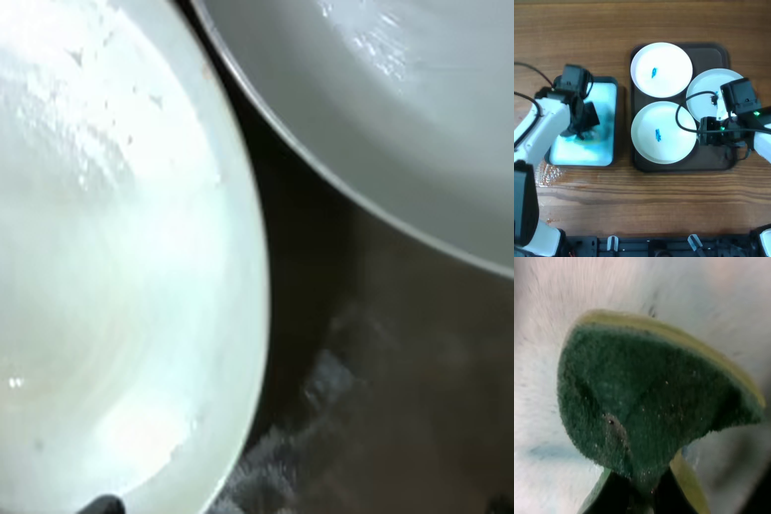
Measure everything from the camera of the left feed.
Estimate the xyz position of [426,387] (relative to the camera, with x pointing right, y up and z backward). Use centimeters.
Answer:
(4.0, -3.1, -14.8)

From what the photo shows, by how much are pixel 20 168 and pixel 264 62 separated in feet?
0.250

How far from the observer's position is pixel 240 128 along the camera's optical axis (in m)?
0.153

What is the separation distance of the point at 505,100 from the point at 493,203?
0.84 inches

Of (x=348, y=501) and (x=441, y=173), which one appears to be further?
(x=348, y=501)

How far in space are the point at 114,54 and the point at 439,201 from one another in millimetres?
85

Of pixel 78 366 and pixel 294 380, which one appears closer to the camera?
pixel 294 380

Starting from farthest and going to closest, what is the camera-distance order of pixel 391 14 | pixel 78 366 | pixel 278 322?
pixel 78 366 → pixel 278 322 → pixel 391 14

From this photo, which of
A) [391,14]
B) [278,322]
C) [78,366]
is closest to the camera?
[391,14]

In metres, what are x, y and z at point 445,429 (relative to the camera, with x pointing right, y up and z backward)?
(0.045, -0.041, -0.148)

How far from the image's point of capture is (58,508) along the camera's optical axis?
0.192 metres

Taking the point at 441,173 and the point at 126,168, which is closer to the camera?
the point at 441,173

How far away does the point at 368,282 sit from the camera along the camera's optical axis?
14.8 cm

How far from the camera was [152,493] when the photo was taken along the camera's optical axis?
17.6cm

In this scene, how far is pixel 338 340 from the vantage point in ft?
0.503

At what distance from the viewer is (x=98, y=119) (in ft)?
0.538

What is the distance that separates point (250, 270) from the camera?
0.153 m

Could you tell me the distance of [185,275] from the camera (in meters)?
0.164

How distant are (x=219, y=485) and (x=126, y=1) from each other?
11.5 centimetres

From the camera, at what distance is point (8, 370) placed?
0.620ft

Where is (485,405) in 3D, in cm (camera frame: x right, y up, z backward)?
(5.3, -3.4, -14.4)

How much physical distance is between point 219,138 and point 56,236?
5.5 centimetres

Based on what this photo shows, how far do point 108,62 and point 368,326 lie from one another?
0.292ft
